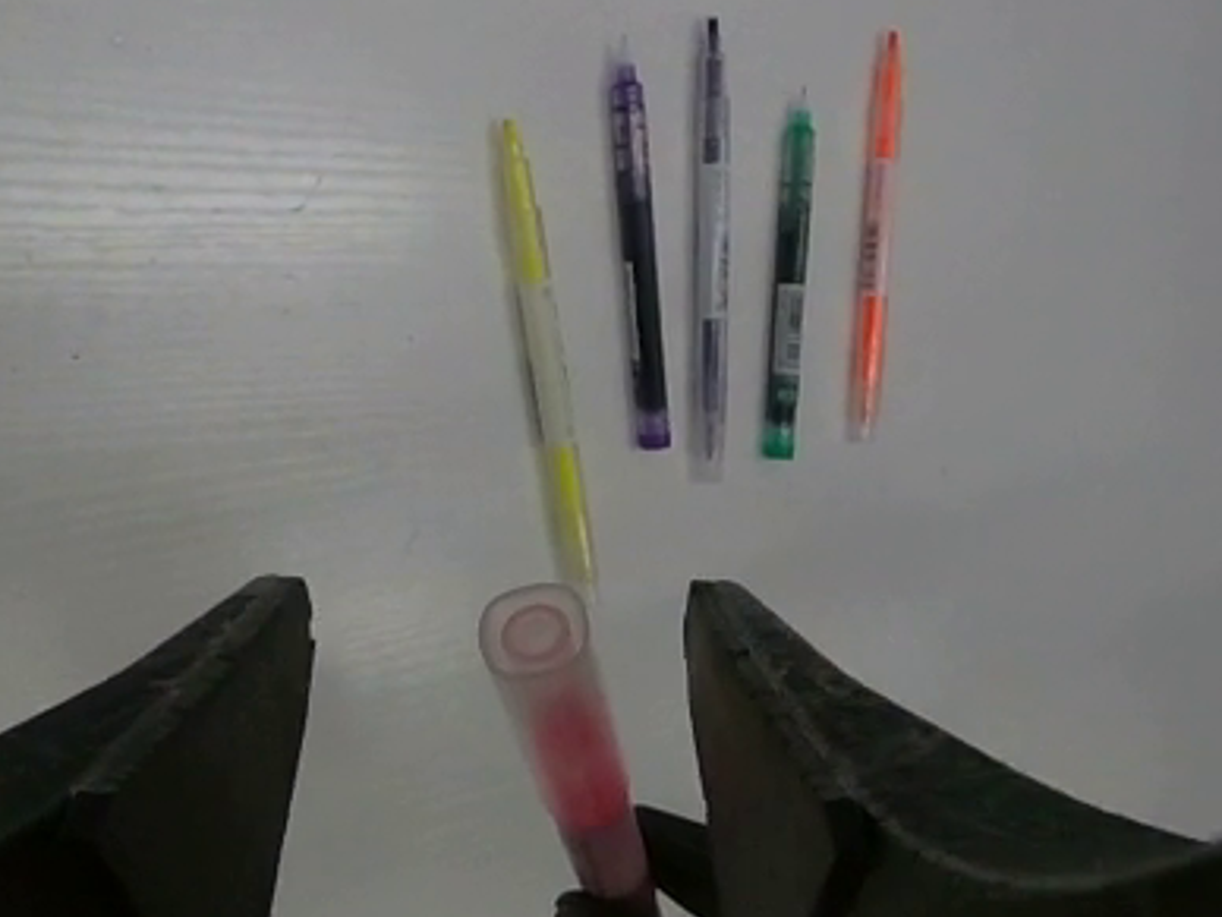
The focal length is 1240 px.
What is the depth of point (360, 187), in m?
0.32
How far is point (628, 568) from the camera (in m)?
0.38
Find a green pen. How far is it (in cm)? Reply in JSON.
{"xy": [798, 146], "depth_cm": 40.7}
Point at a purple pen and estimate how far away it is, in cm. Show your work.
Pixel: (631, 108)
Opposite edges: (622, 51), (653, 447)
Size in the image = sqrt((653 - 622)^2 + (447 - 51)^2) = 397 px
Real size: about 11.8 cm
Distance from the camera = focal length * real size / size in the image = 1240 * 11.8 / 397 = 36.9 cm
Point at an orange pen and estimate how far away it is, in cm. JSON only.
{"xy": [883, 118], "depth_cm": 43.3}
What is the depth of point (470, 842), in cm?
35.8
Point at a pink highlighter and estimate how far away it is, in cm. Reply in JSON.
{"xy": [530, 628], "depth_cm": 15.4}
